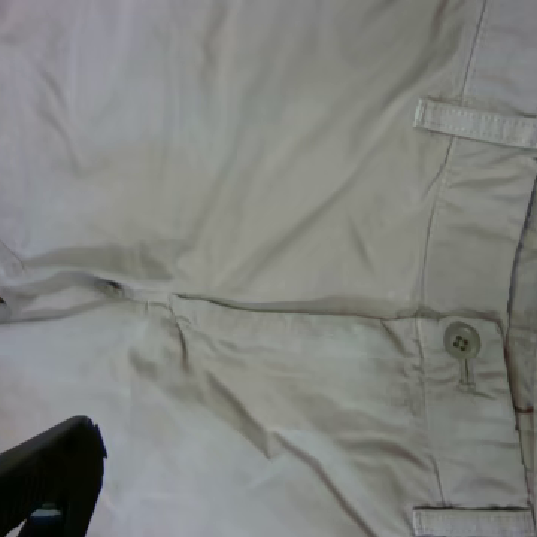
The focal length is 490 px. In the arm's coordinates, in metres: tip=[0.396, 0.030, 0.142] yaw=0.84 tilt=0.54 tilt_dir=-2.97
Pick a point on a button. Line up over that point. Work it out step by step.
Button: pixel (461, 342)
Spot straight below the gripper: (465, 311)
Offset right in the image ≈ -0.001 m
Offset up in the image ≈ -0.016 m
Image right, in the arm's axes = (cos(yaw), sin(yaw)) = (cos(0.84), sin(0.84)) = (0.667, 0.745)
Image up, in the arm's axes = (-sin(yaw), cos(yaw)) = (-0.745, 0.667)
Move = offset right × image right + offset up × image up = -0.001 × (0.667, 0.745) + (-0.016) × (-0.745, 0.667) = (0.011, -0.011) m
New position = tip + move = (0.396, 0.030) + (0.011, -0.011) = (0.407, 0.019) m
Length of the move = √(0.011² + (-0.011)²) = 0.016 m
Lined up to begin with (within 0.02 m)? 0.016 < 0.02, so yes
